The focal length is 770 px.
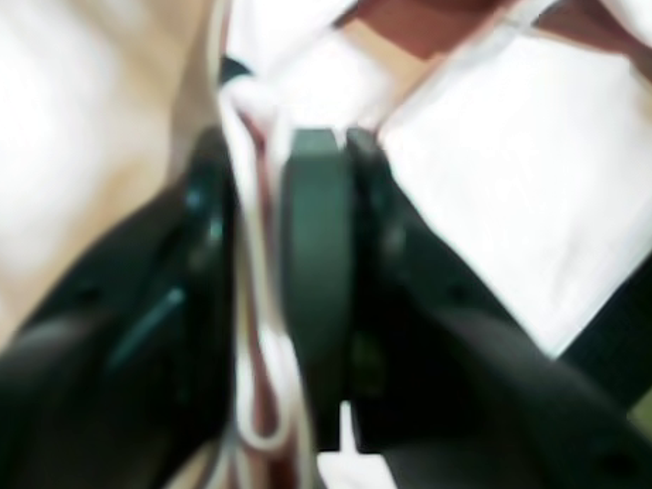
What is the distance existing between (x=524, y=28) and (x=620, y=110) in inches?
1.54

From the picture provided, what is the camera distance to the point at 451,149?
0.18m

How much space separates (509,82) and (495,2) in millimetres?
21

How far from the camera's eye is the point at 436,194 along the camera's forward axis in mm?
184

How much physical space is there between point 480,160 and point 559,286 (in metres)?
0.04

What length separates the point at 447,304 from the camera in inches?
3.31

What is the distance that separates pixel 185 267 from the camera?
89 millimetres

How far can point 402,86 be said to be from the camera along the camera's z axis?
7.17 inches

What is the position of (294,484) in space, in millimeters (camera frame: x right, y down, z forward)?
(-4, 30, 98)

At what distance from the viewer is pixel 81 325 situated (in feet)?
0.26

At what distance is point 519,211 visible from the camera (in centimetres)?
19.2

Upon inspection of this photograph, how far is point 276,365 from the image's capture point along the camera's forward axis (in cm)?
9.6

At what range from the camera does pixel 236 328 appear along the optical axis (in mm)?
98

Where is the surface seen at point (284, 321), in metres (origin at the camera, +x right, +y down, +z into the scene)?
(-0.005, 0.010, 0.097)

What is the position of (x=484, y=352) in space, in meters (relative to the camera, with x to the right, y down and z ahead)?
(0.015, 0.010, 0.077)
